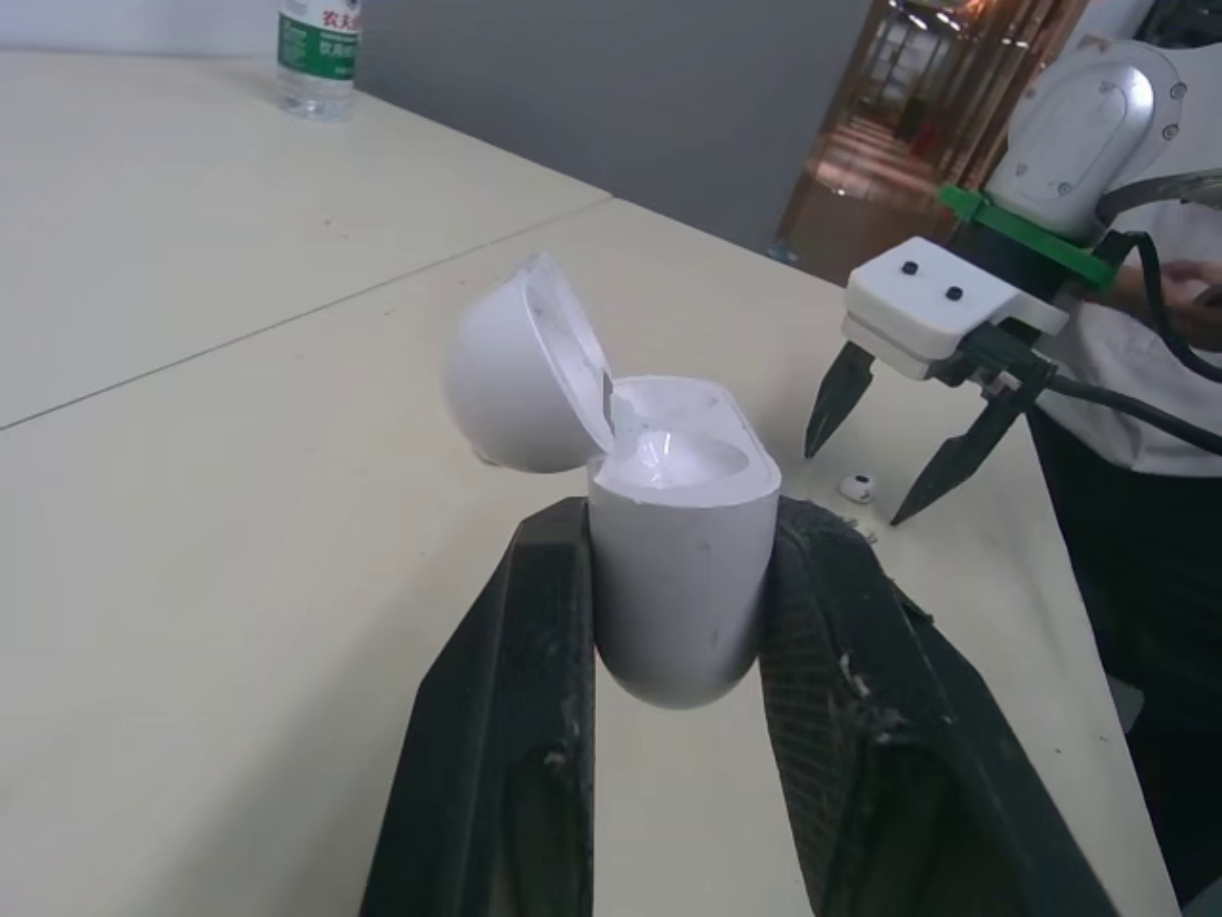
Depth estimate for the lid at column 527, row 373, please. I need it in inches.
approximately 2.9 in
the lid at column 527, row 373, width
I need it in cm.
approximately 1.9 cm
